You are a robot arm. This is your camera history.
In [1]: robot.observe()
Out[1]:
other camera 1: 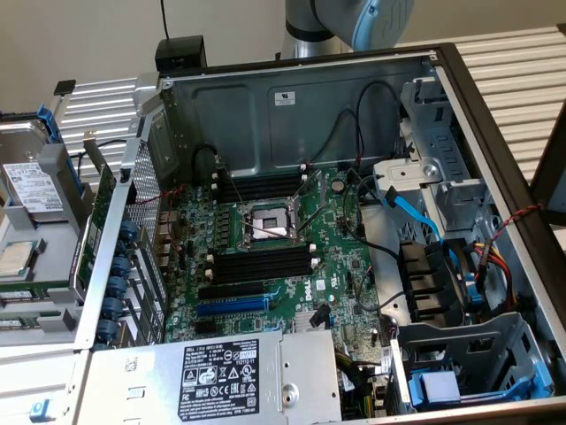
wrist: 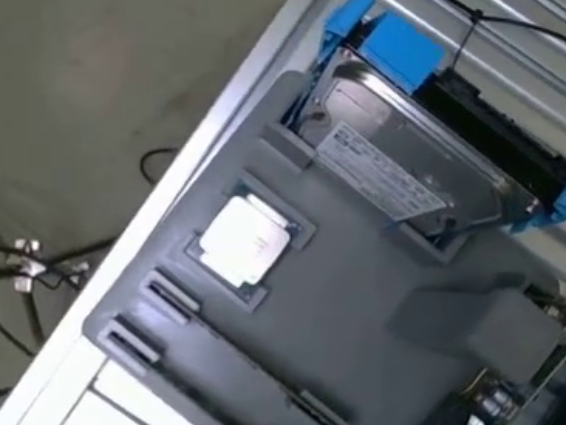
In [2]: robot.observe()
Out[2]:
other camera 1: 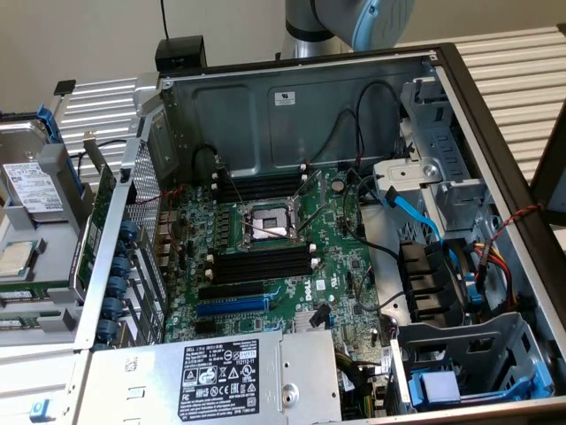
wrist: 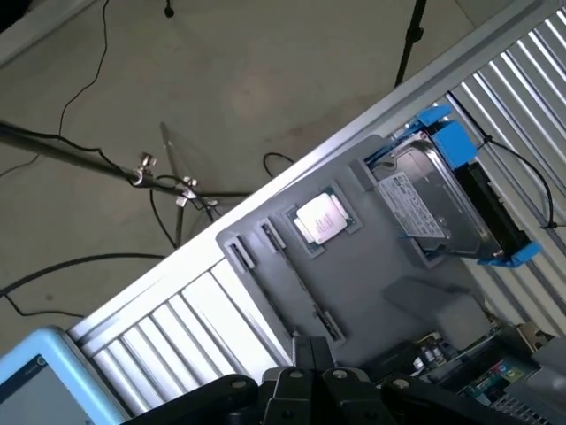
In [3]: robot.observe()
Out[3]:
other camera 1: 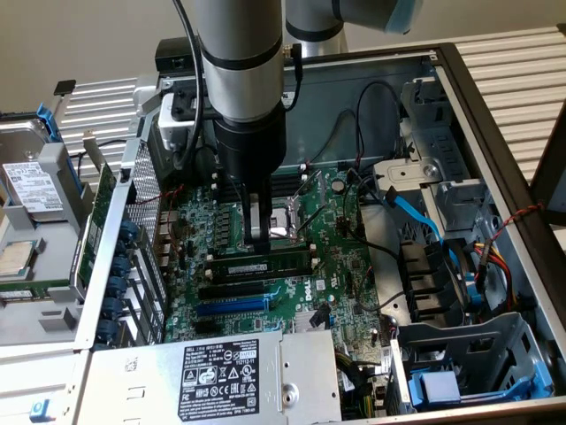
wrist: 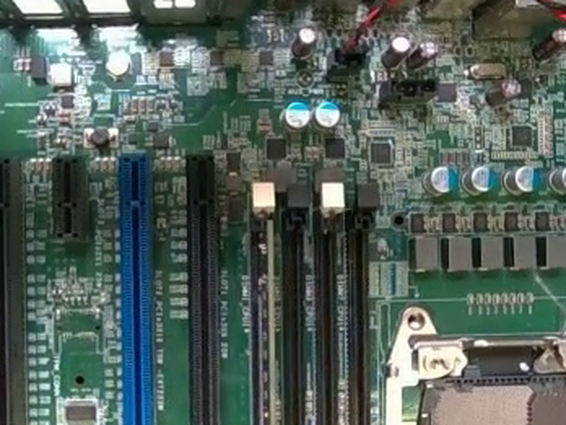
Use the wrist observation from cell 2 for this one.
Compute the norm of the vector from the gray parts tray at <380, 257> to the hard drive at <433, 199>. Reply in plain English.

Approximately 126 mm.

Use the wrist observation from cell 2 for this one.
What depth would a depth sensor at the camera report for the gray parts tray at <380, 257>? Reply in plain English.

Close to 366 mm.

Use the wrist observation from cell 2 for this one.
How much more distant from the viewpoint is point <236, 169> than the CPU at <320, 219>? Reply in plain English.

My estimate is 875 mm.

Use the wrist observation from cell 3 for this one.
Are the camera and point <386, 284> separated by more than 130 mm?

Yes

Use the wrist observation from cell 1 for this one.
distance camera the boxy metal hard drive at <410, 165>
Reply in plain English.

273 mm or so.

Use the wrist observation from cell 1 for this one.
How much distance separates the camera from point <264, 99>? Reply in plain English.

Maybe 377 mm.

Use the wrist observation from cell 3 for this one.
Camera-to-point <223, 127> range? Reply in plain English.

It's roughly 205 mm from the lens.

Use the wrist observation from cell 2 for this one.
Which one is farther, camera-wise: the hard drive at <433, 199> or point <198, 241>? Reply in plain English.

It's point <198, 241>.

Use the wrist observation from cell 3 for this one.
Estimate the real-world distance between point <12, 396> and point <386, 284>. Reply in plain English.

I get 122 mm.

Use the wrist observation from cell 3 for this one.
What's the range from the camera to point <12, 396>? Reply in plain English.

187 mm.

